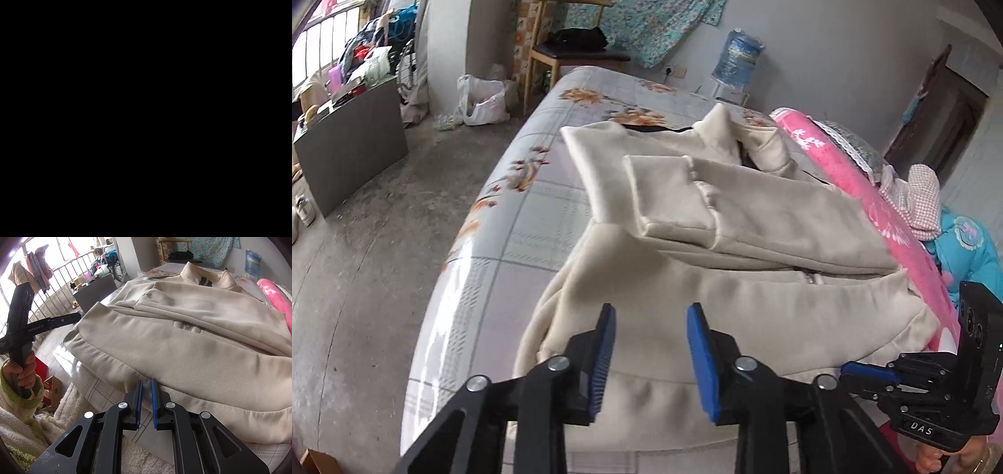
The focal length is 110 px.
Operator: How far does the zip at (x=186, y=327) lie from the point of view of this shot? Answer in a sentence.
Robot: The distance between the camera and the zip at (x=186, y=327) comes out to 16.6 centimeters.
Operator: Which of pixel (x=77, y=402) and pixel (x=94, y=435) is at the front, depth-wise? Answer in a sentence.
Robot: Comparing pixel (x=77, y=402) with pixel (x=94, y=435), the nearer to the camera is pixel (x=94, y=435).
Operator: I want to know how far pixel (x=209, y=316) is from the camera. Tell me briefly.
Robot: By my estimate, pixel (x=209, y=316) is 15.5 centimeters from the camera.
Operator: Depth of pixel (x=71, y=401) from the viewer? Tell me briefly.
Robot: Looking through the camera, pixel (x=71, y=401) is about 16.1 centimeters away.
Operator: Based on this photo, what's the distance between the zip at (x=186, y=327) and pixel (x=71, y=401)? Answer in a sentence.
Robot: The estimated distance from pixel (x=71, y=401) to the zip at (x=186, y=327) is 23.9 centimeters.
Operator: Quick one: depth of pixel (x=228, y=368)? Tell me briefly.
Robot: Looking through the camera, pixel (x=228, y=368) is about 11.2 centimeters away.
